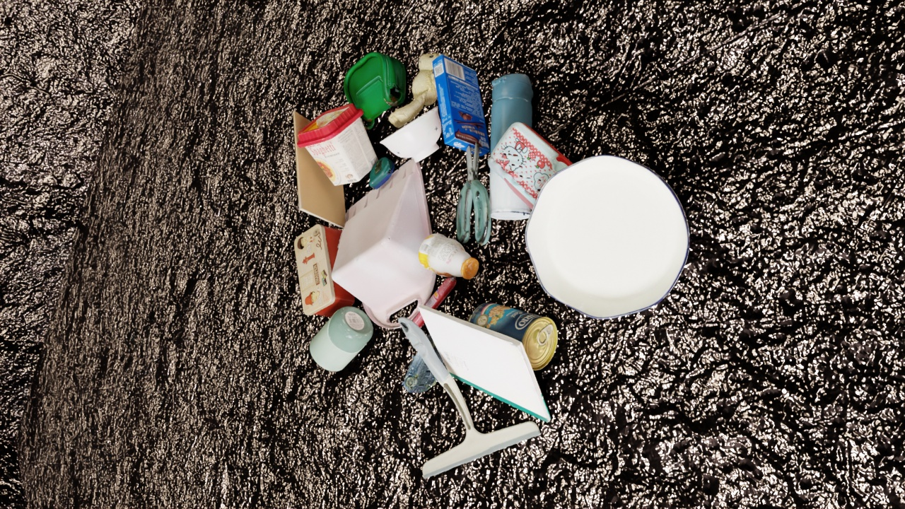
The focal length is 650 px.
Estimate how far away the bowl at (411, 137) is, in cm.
113.6
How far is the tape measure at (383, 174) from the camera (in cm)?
123.1
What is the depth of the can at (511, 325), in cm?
93.1
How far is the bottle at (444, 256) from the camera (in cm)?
105.1
